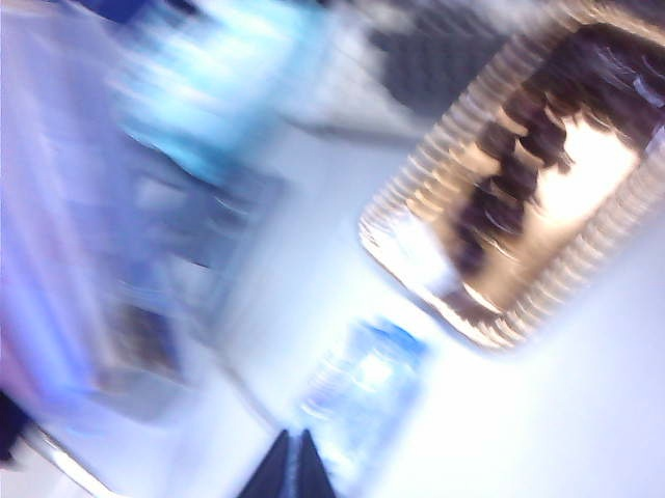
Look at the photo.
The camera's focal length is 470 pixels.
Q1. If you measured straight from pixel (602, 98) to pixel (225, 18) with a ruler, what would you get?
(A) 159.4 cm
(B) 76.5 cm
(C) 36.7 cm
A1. C

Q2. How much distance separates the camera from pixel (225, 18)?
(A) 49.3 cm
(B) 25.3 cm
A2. A

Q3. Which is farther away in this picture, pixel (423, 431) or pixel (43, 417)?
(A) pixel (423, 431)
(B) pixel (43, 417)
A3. B

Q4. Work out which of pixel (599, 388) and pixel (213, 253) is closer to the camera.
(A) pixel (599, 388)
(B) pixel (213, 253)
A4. A

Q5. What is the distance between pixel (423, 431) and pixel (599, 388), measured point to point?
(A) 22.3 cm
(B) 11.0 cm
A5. B

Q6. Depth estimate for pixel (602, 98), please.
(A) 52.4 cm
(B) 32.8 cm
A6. B

